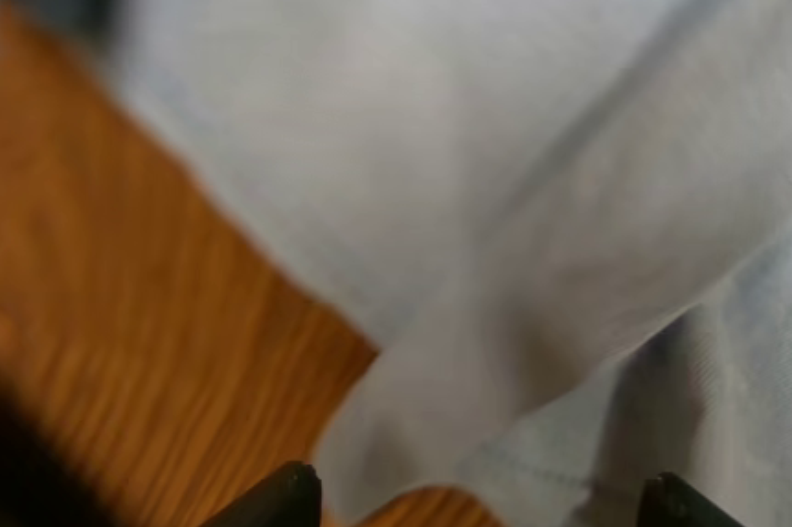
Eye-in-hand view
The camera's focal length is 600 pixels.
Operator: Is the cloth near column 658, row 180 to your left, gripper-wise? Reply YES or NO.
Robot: NO
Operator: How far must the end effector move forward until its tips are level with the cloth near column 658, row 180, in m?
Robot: 0.040m
